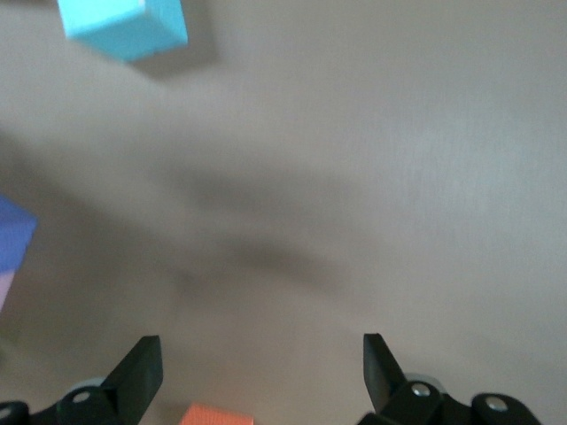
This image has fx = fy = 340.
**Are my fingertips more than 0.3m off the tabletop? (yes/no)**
no

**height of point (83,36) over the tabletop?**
approximately 0.05m

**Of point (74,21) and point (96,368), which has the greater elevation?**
point (74,21)

